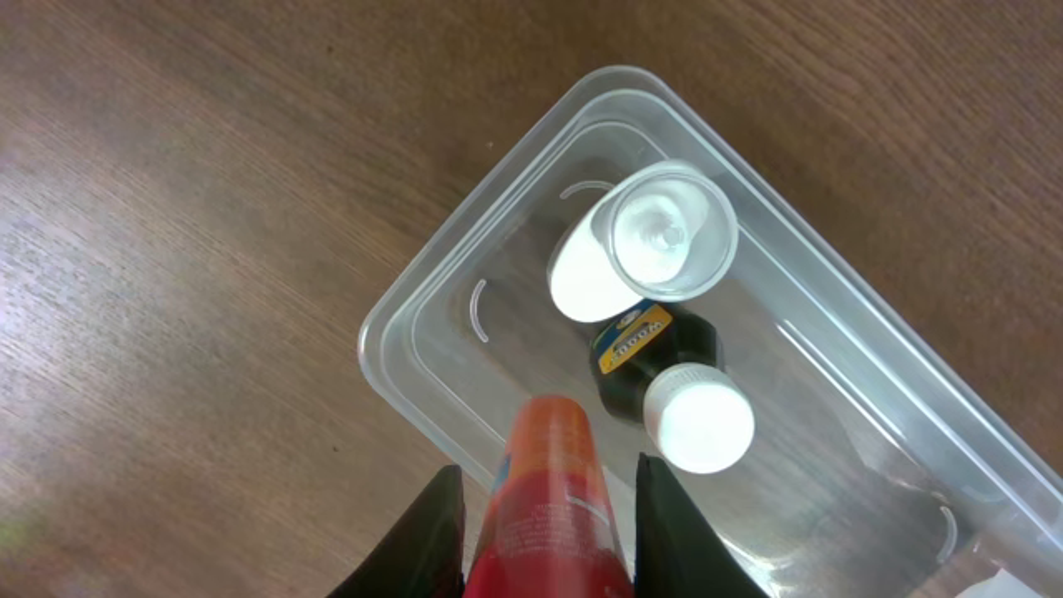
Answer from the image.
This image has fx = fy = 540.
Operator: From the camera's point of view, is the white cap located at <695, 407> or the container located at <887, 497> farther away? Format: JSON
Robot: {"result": "container"}
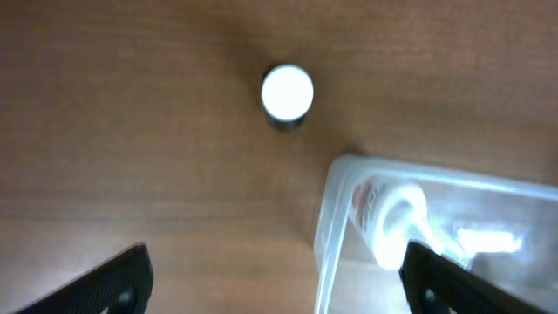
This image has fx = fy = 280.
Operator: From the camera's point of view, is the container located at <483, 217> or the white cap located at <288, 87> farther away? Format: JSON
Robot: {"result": "container"}
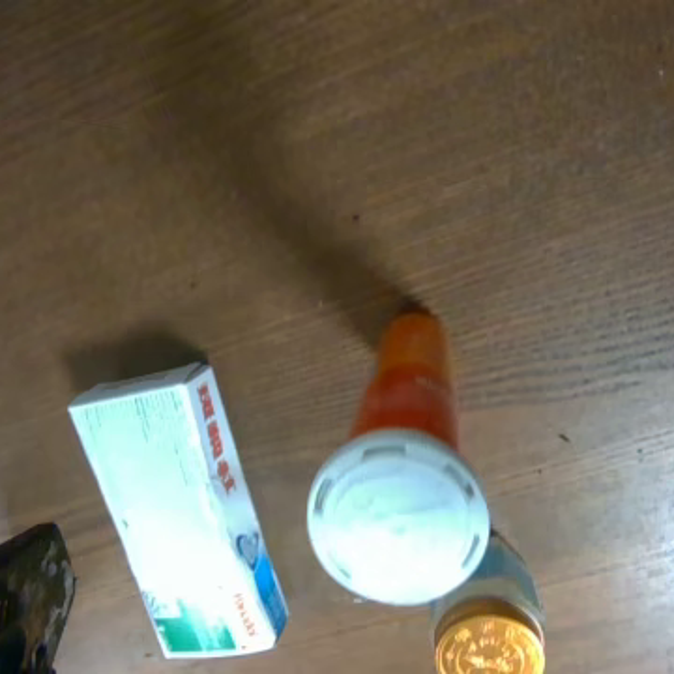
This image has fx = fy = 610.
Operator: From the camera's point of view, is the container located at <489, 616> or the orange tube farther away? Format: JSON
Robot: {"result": "container"}
